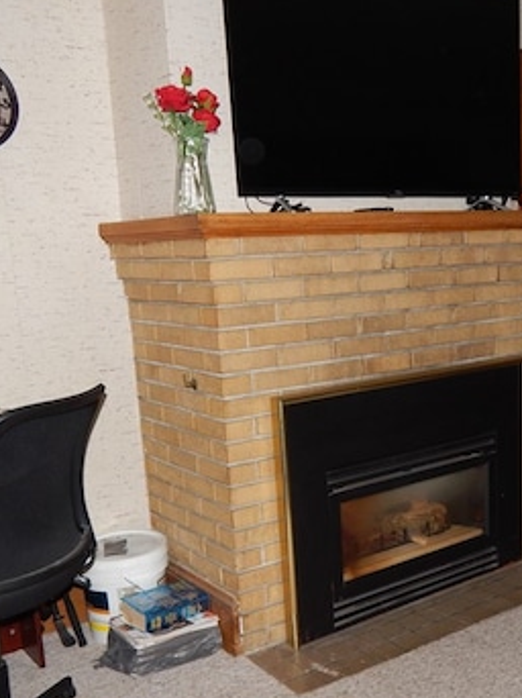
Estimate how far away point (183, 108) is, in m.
2.55
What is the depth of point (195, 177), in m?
2.60
